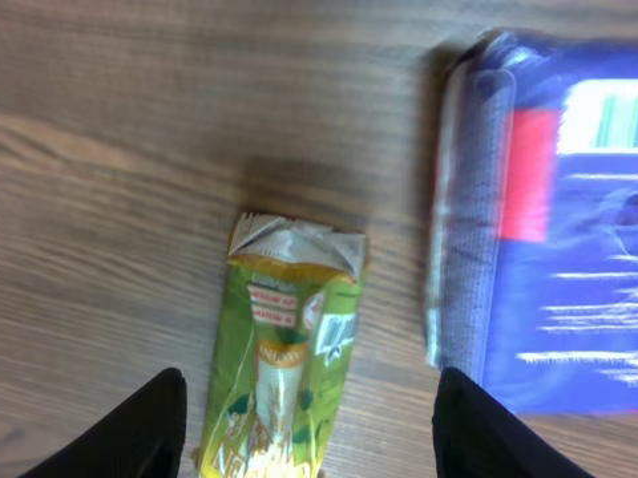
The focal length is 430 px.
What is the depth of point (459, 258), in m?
0.14
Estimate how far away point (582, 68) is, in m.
0.11
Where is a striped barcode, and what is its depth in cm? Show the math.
Position in the image: (634, 117)
Endpoints: (635, 80), (635, 153)
Span in the image = 153 - 80 = 73 px
Real span: about 1.9 cm
Distance = focal length * real span / span in the image = 430 * 1.9 / 73 = 11.2 cm
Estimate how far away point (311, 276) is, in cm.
14.7
